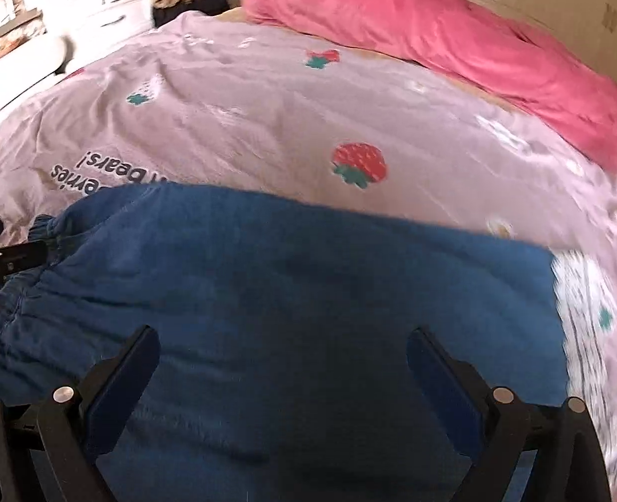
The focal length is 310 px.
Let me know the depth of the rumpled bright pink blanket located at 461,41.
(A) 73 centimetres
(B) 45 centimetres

(B) 45 centimetres

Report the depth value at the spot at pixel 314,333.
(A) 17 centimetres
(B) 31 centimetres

(A) 17 centimetres

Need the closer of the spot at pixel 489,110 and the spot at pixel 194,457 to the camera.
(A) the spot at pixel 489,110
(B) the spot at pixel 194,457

(B) the spot at pixel 194,457

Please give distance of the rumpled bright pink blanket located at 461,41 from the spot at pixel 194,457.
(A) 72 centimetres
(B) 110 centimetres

(A) 72 centimetres

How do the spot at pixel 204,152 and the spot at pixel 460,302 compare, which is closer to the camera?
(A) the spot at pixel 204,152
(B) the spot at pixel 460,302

(B) the spot at pixel 460,302

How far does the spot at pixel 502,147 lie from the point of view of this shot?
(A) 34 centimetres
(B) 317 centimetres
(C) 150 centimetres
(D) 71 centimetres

(A) 34 centimetres

